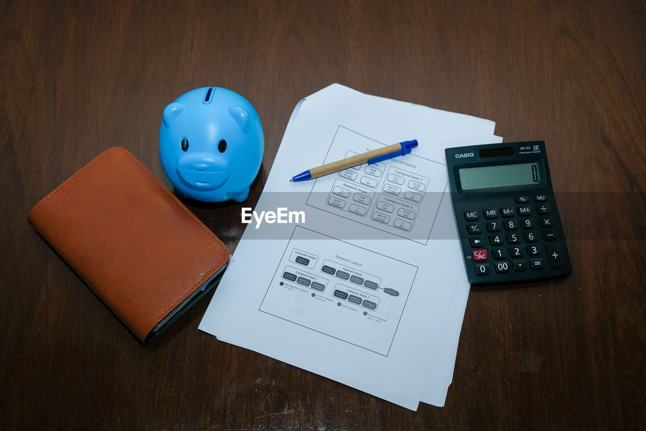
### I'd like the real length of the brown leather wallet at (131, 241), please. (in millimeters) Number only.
163

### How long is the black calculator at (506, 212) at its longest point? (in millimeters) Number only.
140

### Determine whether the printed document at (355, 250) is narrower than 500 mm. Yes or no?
Yes

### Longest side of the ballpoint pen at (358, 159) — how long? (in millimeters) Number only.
135

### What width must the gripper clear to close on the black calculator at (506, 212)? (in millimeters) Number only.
100

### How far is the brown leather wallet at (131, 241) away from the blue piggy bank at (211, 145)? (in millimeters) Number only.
117

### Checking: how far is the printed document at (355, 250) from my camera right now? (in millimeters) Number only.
592

